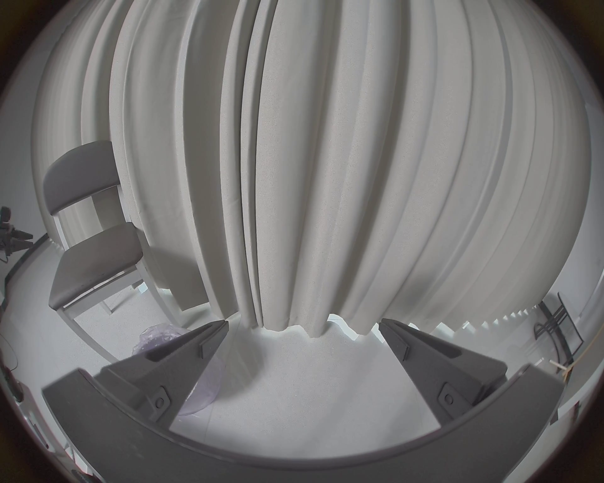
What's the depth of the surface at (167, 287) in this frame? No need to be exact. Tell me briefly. I'd estimate 565 mm.
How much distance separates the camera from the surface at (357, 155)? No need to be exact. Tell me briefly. It's roughly 294 mm from the lens.
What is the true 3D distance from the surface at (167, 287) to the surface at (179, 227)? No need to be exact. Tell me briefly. That's roughly 296 mm.
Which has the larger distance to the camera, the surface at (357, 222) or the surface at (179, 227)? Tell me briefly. The surface at (179, 227) is more distant.
